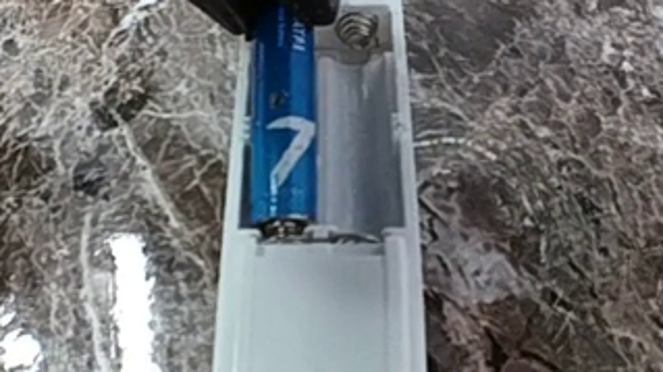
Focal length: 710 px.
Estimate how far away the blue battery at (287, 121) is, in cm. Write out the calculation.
Actual size ~ 1.1 cm
Endpoints: (250, 121), (316, 121)
Size in pixels = 316 - 250 = 66 px
Distance from the camera = focal length * actual size / size in pixels = 710 * 1.1 / 66 = 11.8 cm
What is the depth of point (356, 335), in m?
0.096
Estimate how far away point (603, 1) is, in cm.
14.6
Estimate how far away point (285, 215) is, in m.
0.104
